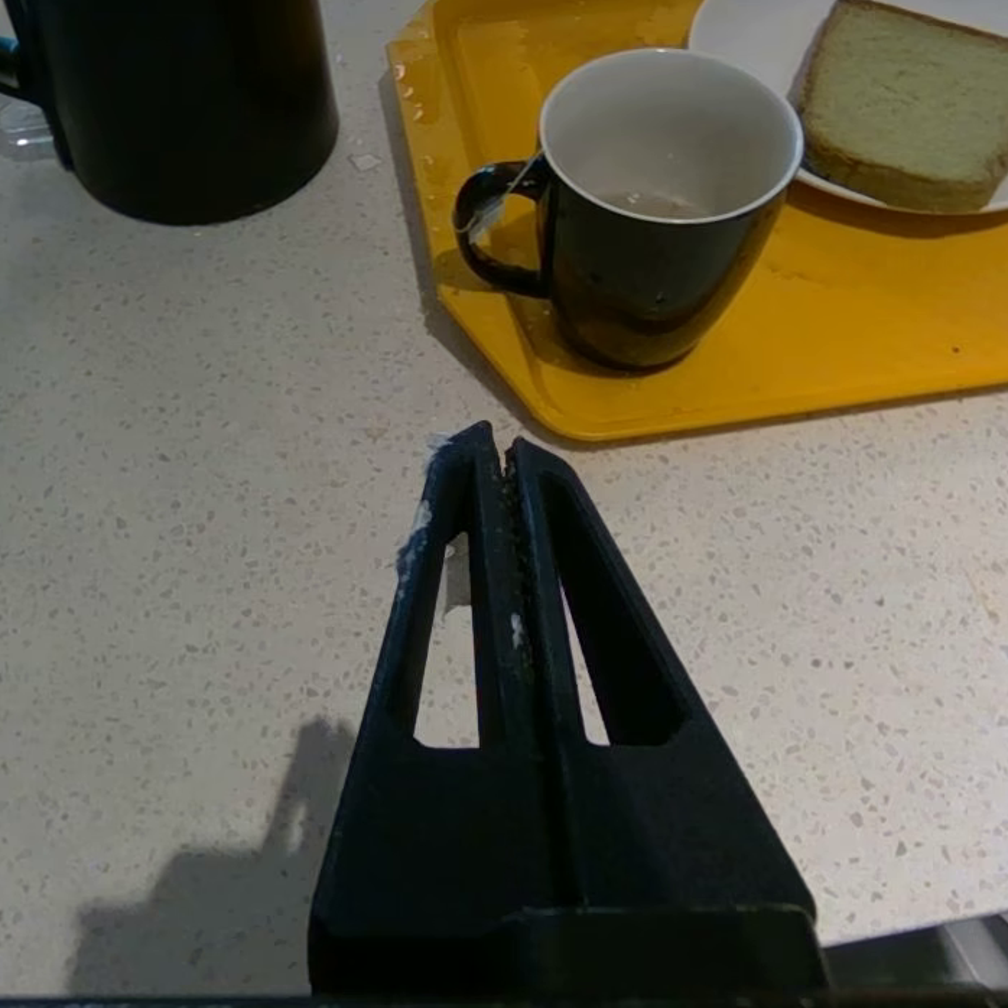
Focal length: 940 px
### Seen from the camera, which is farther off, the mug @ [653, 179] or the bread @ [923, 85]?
The bread

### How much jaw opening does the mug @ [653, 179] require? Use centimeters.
9.2 cm

